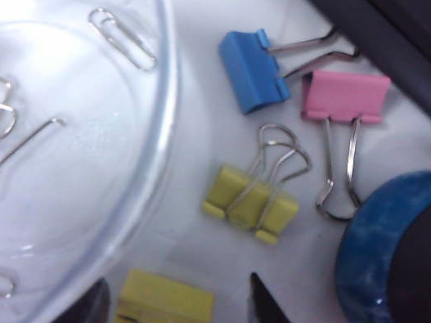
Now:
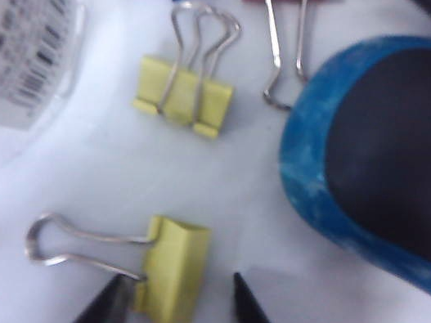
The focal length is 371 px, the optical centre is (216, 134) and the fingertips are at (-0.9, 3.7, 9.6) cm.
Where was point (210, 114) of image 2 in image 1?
[274, 224]
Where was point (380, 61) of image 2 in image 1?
out of view
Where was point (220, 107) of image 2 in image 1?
[284, 219]
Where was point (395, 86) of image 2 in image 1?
out of view
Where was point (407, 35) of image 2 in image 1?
out of view
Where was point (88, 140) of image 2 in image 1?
[155, 234]
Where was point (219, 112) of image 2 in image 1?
[282, 223]
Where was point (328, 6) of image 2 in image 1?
[374, 131]
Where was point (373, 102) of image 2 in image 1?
[430, 240]
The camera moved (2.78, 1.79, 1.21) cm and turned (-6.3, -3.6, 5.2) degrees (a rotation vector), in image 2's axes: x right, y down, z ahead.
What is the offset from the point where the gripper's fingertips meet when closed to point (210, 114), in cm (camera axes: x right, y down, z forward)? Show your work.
In image 1: (274, 224)
Lens distortion: small
With the camera's turn undone = (274, 224) rotated by (6.3, 3.6, -5.2) degrees = (303, 176)
Disparity in x = 303 − 210 = 93 px
Pixels from centre = 303 − 216 = 87 px
Depth = (focal length × move right − pixels from centre × move ahead) / disparity = (371 × 2.78 − 87 × 1.21) / 93 = (1031.38 − 105.27) / 93 = 926.11 / 93 = 10.0 cm
Right of the camera = (x − centre x) × depth / focal length = (210 − 216) × 10.0 / 371 = -0.2 cm
Down from the camera = (y − centre y) × depth / focal length = (114 − 134) × 10.0 / 371 = -0.5 cm
Offset = (right, down, depth) − fingertips = (-0.2, -0.5, 10.0) − (-0.9, 3.7, 9.6) = (0.7, -4.2, 0.4) cm
Between the fingers? no
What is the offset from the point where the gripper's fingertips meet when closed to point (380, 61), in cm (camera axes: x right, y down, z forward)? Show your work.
In image 1: out of view, so can't triangulate
Estimated depth ≈ 8.2 cm
Right of the camera = (x − centre x) × depth / focal length = (380 − 216) × 8.2 / 371 = 3.6 cm
Down from the camera = (y − centre y) × depth / focal length = (61 − 134) × 8.2 / 371 = -1.6 cm
Offset = (right, down, depth) − fingertips = (3.6, -1.6, 8.2) − (-0.9, 3.7, 9.6) = (4.5, -5.3, -1.4) cm
Between the fingers? no
